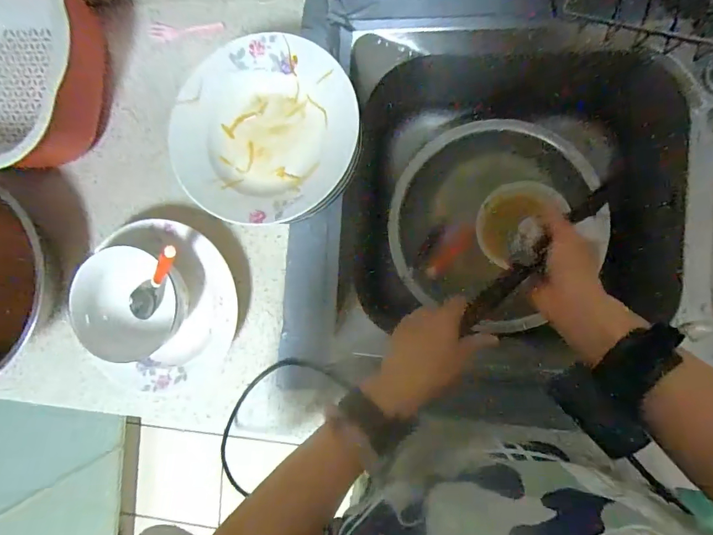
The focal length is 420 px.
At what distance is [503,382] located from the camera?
381mm

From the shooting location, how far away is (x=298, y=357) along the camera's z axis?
1.618 feet

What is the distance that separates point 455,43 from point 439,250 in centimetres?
26.2

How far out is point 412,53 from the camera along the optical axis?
0.485 m

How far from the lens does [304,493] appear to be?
311 mm

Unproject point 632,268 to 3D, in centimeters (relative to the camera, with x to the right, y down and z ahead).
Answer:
(33.4, 0.2, 50.7)

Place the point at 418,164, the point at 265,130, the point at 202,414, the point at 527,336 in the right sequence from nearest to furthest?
the point at 527,336 → the point at 265,130 → the point at 202,414 → the point at 418,164

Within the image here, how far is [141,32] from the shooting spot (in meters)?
0.519

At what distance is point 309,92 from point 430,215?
0.238 meters

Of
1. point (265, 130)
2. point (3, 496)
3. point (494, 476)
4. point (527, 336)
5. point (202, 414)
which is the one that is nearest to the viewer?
point (494, 476)

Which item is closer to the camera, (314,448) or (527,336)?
(314,448)

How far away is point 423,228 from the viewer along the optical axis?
1.922ft

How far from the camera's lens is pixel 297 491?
31.2cm

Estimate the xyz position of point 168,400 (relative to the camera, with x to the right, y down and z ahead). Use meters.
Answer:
(-0.230, 0.163, 0.511)

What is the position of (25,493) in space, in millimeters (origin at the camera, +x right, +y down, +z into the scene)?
(-785, 536, 989)

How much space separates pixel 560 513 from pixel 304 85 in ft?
1.428

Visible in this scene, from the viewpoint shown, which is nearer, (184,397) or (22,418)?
(184,397)

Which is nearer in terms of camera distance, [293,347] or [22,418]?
[293,347]

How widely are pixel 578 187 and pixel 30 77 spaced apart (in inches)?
29.34

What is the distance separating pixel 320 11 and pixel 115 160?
316 millimetres

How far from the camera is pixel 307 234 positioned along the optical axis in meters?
0.496

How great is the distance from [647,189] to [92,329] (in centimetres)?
65.5

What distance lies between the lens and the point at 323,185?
41.6cm
